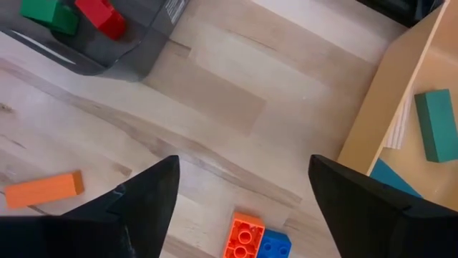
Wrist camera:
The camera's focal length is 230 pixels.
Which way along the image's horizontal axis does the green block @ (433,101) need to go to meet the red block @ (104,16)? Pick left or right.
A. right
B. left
B. left
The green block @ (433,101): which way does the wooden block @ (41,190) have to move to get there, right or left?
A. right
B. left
A. right
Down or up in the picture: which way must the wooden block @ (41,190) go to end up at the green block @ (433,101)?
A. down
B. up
B. up
